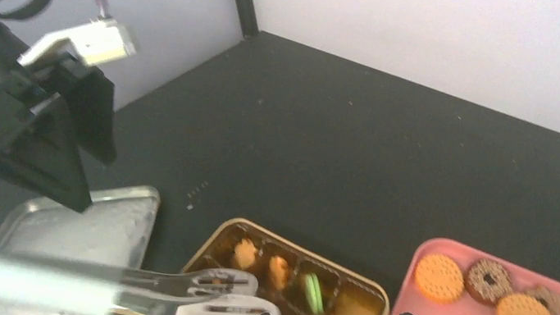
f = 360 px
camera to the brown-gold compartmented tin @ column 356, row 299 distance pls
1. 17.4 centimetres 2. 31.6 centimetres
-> 2.
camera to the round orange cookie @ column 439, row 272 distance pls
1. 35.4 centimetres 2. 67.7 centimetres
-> 1.
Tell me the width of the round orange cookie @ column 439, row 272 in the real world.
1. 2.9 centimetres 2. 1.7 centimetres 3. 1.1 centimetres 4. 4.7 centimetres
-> 4.
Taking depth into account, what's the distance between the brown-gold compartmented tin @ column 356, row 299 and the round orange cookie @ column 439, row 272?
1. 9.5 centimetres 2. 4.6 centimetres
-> 1.
